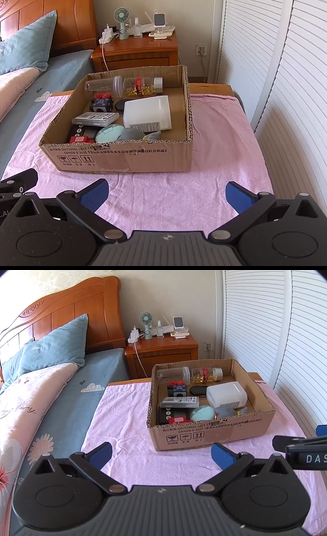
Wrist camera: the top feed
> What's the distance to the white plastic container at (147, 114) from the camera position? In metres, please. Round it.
About 0.31 metres.
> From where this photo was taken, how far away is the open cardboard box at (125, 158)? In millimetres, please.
About 266 millimetres.
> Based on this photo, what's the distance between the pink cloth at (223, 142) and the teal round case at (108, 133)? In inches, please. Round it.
About 8 inches.
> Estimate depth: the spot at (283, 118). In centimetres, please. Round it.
About 48 centimetres.
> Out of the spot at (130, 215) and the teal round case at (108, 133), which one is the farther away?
The teal round case at (108, 133).
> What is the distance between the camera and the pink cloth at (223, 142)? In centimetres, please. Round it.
About 34 centimetres.
